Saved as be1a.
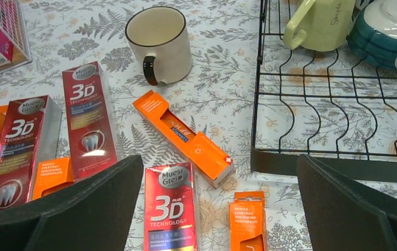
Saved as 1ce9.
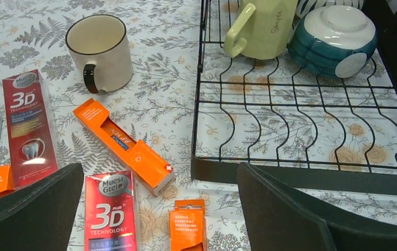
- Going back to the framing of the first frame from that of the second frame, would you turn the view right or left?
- left
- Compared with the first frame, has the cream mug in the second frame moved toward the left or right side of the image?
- left
